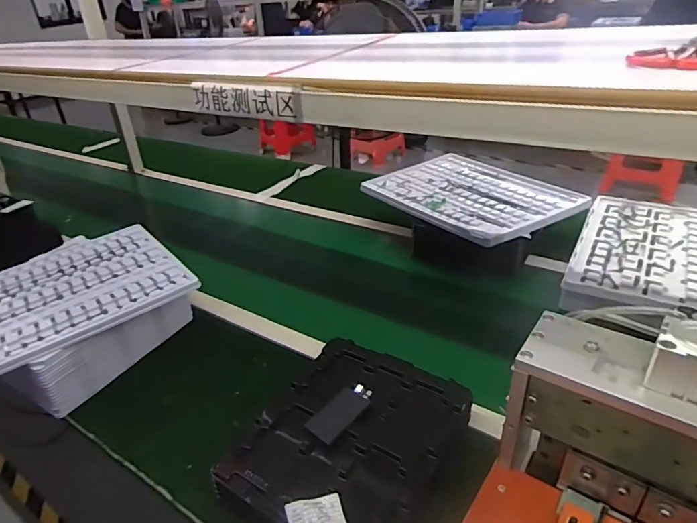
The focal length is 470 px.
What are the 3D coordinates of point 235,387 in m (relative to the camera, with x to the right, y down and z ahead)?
(-0.176, 0.197, 0.726)

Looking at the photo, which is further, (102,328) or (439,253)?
(439,253)

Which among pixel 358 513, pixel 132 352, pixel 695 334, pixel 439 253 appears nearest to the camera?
pixel 695 334

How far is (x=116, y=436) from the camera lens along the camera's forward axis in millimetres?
671

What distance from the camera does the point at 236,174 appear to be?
1.82m

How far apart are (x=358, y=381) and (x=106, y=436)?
0.38 metres

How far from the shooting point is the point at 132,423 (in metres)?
0.69

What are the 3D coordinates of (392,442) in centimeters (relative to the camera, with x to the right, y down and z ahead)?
(5.2, 21.7, 57.6)

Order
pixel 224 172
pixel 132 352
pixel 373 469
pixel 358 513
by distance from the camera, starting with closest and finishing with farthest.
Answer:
pixel 358 513 → pixel 373 469 → pixel 132 352 → pixel 224 172

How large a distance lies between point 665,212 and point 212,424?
3.167 ft

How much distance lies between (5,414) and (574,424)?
2.307 feet

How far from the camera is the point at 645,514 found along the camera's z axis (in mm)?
415

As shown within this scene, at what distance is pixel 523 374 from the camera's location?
419mm

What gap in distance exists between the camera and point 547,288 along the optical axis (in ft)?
3.26

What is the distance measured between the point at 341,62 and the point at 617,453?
0.60m

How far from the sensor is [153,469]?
613 millimetres

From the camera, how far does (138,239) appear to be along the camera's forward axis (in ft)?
3.02

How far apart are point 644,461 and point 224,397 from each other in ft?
1.74

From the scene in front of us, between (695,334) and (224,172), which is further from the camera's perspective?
(224,172)

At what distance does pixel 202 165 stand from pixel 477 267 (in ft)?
3.68

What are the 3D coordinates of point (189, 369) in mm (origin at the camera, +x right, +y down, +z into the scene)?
(-266, 179, 771)

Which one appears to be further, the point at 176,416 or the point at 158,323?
the point at 158,323

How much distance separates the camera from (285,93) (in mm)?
614
